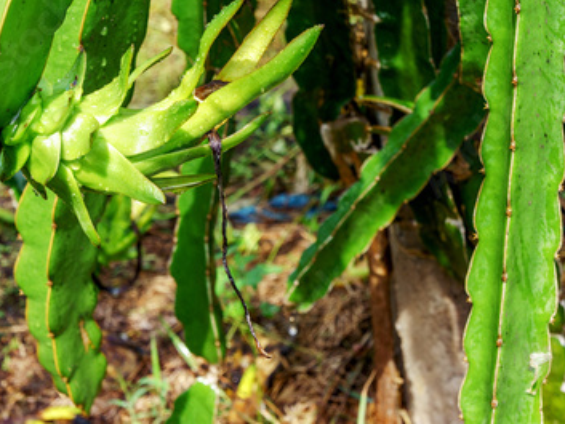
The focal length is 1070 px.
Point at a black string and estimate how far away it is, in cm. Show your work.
Location: (223, 231)
Edge pixels: (210, 132), (260, 354)
Apparent span = sqrt((260 - 210)**2 + (354 - 132)**2) = 228 px
Actual span ~ 13.0 cm
Distance from the camera = focal length * actual span / apparent span = 1070 * 13.0 / 228 = 61.0 cm
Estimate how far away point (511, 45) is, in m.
0.703
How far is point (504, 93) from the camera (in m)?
0.707
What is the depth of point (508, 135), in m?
0.711
